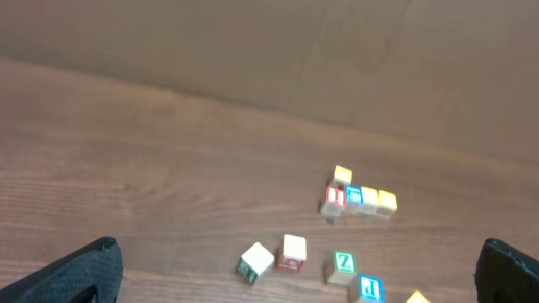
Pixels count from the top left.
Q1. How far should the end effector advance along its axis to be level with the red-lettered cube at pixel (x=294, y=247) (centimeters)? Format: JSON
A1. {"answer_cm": 25.2}

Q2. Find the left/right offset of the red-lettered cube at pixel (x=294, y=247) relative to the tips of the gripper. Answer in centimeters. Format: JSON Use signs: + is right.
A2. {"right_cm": 0.1}

